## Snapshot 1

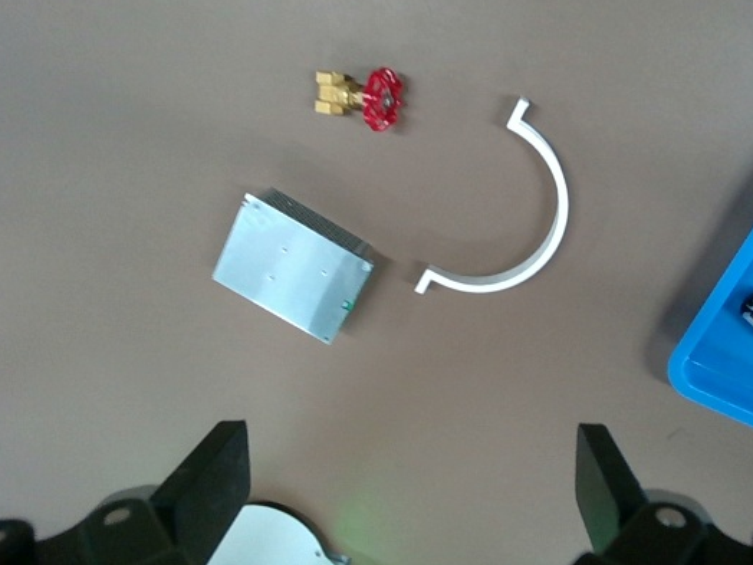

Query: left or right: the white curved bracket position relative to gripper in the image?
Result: right
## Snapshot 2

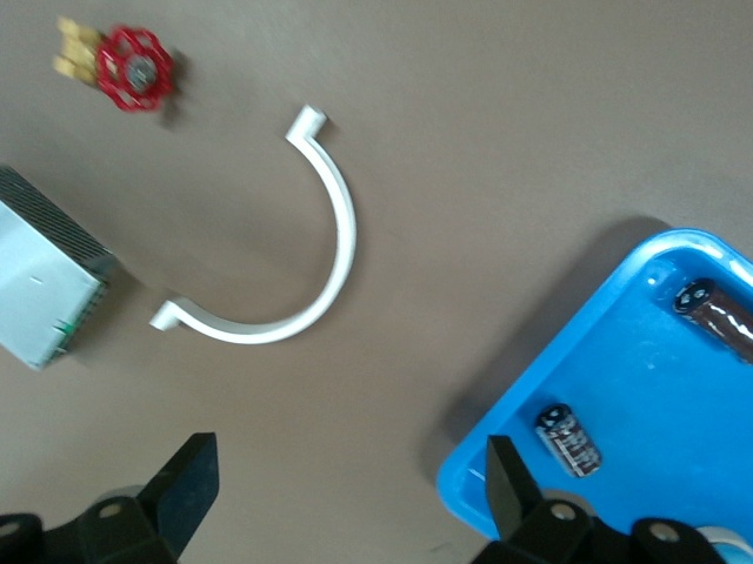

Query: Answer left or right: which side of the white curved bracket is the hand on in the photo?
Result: right
